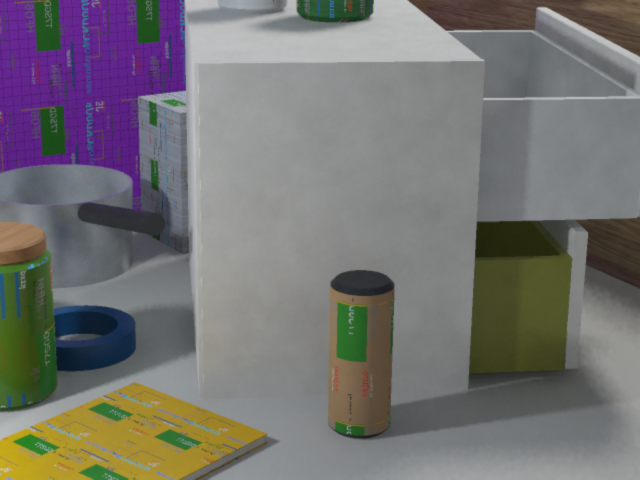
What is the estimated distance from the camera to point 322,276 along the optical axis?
1.16m

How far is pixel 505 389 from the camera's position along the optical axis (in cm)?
121.6

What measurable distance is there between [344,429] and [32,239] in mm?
311

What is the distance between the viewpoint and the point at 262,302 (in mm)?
1165

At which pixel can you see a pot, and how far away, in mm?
(80, 223), 1437 mm

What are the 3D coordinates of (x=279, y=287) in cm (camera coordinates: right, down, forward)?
(-3.5, 4.1, 116.3)

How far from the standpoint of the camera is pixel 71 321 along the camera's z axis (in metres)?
1.32

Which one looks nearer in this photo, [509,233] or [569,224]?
[569,224]

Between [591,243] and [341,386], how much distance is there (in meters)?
0.60

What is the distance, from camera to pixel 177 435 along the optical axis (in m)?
1.10

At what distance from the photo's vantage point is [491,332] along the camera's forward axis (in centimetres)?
121.7

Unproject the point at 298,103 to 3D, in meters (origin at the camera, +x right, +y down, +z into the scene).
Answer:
(-0.018, -0.114, 1.114)

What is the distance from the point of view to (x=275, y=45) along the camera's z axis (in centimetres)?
118.2

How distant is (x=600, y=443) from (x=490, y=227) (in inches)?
15.88

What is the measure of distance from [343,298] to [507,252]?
0.37 metres

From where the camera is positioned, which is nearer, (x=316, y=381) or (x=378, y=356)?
(x=378, y=356)

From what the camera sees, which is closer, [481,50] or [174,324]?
[174,324]

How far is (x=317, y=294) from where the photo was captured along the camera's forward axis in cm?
116.9
